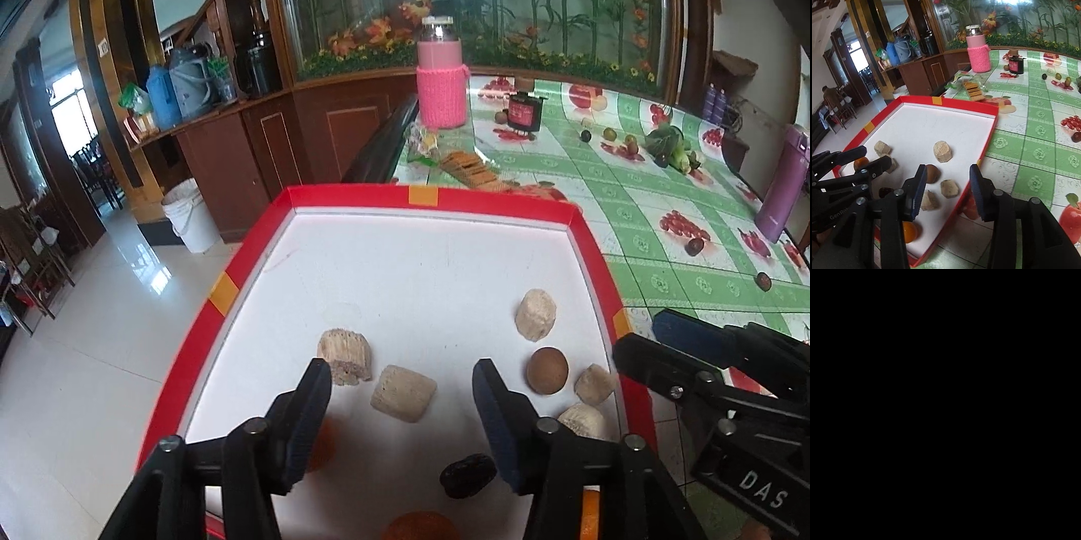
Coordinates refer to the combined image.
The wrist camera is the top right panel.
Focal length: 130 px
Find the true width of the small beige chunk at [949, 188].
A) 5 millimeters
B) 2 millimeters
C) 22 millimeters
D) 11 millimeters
C)
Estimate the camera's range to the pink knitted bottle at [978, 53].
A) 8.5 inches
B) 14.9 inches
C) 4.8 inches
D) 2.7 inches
B)
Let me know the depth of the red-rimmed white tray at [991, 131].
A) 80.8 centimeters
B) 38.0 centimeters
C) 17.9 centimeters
C)
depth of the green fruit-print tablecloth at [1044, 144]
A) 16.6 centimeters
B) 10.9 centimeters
A)
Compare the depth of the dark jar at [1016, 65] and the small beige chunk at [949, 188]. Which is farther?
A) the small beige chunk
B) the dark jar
B)
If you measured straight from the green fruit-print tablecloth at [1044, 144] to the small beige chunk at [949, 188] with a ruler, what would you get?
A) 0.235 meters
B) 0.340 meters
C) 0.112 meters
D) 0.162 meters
D)
